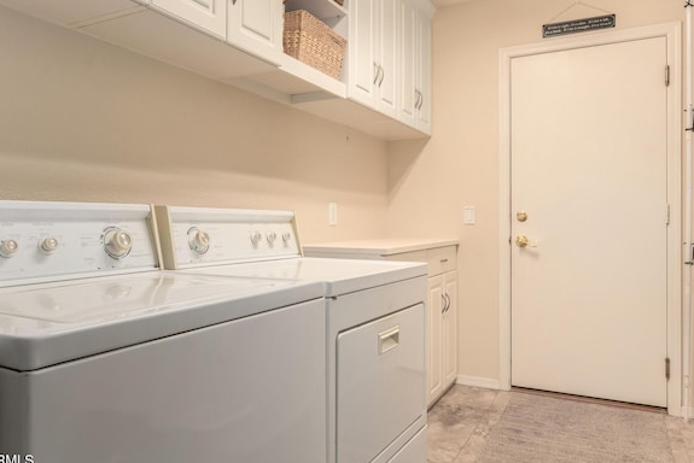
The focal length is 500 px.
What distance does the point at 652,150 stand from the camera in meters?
2.80

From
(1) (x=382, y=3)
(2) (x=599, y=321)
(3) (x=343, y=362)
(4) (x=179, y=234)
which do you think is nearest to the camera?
(3) (x=343, y=362)

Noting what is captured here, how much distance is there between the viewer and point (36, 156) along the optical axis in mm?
1327

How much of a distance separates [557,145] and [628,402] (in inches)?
59.8

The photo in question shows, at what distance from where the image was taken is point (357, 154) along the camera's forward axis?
3.06 m

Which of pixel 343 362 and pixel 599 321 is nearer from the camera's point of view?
pixel 343 362

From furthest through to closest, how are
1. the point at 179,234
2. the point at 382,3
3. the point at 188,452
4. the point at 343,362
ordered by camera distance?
1. the point at 382,3
2. the point at 179,234
3. the point at 343,362
4. the point at 188,452

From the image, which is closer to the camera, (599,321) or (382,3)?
(382,3)

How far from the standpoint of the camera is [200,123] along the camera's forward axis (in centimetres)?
186

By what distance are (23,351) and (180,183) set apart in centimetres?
125

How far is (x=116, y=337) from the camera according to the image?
2.21 ft

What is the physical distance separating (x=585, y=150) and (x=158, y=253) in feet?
8.29

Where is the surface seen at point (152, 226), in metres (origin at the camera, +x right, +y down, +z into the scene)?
(-0.55, -0.02, 1.41)

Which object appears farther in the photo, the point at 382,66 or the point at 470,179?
the point at 470,179

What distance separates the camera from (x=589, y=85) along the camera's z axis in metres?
2.94

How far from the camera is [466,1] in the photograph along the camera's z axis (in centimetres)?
321

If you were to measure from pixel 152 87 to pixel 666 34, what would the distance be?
8.81 ft

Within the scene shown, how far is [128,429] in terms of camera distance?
27.1 inches

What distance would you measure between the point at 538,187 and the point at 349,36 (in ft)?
5.12

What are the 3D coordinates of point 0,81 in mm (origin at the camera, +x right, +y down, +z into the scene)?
(-869, -377, 1237)

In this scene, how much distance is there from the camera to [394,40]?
2.68 m

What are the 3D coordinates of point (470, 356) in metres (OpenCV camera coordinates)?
(0.79, 0.80, 3.26)

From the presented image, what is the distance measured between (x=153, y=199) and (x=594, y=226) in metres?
2.44
